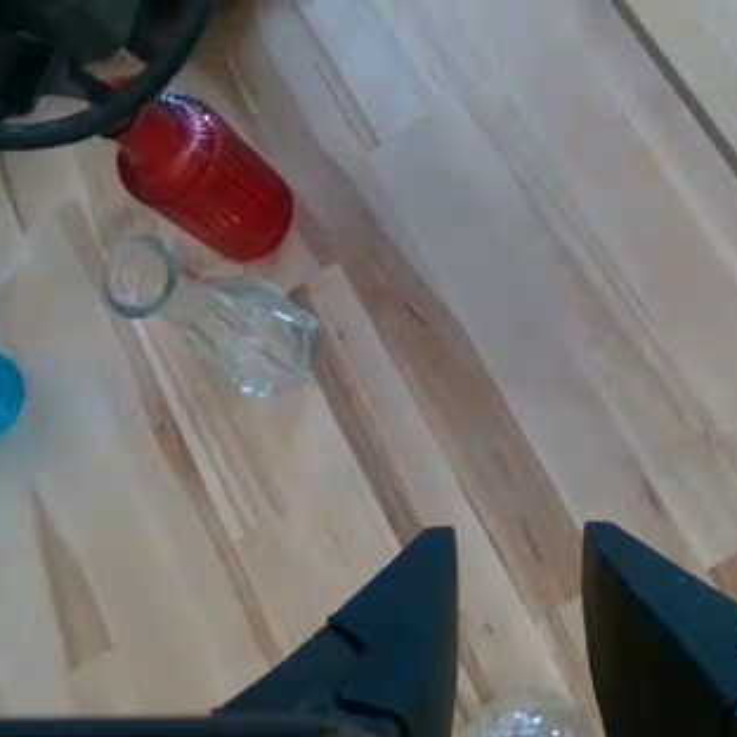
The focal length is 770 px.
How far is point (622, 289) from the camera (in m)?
0.410
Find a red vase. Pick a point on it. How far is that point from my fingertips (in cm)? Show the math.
Where the fingertips would meet: at (521, 558), depth: about 10.9 cm
Red vase: at (192, 173), depth: about 36.5 cm
Ahead = object depth - fingertip depth = 36.5 - 10.9 = 25.6 cm
Right of the fingertips: about -13.2 cm
Down from the fingertips: about -14.0 cm
Distance = sqrt(ahead^2 + right^2 + down^2) = sqrt(25.6^2 + (-13.2)^2 + (-14.0)^2) = 32.0 cm
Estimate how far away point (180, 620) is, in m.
0.441
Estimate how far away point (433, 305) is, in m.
0.432
